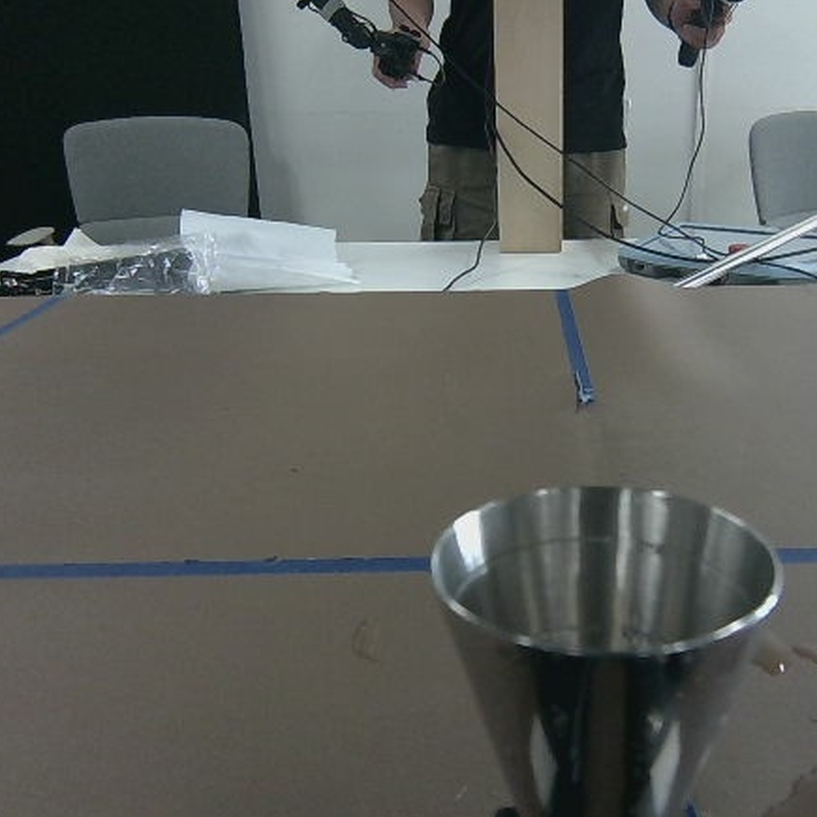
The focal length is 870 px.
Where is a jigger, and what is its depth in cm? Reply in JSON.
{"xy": [607, 633], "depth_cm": 21.3}
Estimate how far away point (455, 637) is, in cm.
18.2
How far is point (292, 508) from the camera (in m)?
0.380
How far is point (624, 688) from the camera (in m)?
0.162
